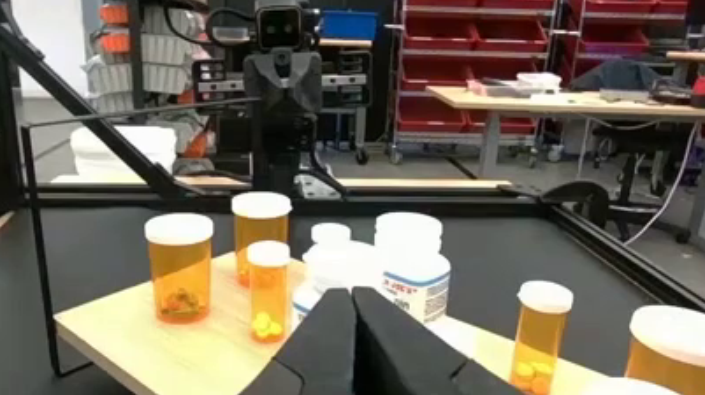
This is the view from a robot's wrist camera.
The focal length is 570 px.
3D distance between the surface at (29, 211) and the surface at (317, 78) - 431 mm
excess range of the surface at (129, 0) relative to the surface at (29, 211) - 1829 mm
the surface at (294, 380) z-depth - 67 mm
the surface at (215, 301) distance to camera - 412 mm
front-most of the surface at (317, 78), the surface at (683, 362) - The surface at (683, 362)
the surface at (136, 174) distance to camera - 723 mm
